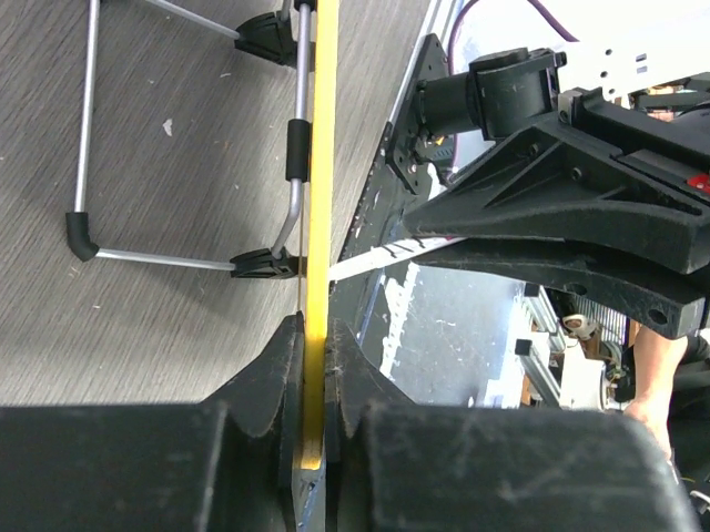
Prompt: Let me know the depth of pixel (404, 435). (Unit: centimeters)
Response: 3.3 cm.

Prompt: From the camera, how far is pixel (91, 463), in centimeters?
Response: 3.0 cm.

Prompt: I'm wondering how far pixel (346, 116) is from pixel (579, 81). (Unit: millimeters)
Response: 214 mm.

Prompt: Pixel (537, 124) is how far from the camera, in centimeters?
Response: 23.5 cm.

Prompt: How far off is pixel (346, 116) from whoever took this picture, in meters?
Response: 0.445 m.

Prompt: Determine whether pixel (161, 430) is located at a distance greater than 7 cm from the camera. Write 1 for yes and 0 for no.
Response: 0

